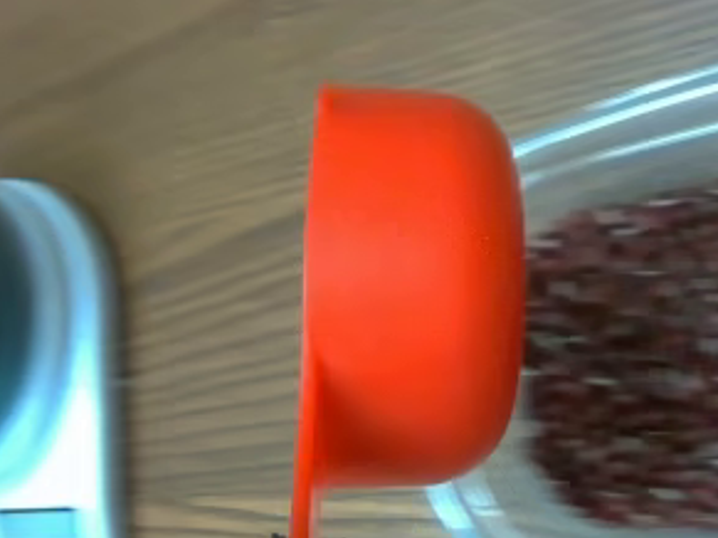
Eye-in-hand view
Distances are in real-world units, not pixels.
From pixel 563,524 to pixel 43,191 it is 11 inches.
From the camera's viewpoint, the closer of pixel 613,472 and pixel 516,132 is pixel 613,472.
In this image, pixel 43,191 is behind pixel 563,524 by roughly 5 inches.
Relative to pixel 600,356, pixel 302,176 is further back by 4 inches.
In camera coordinates, pixel 544,95 has a depth of 11 inches.
A string stretched from pixel 600,356 to pixel 544,95 would measure 4 inches.
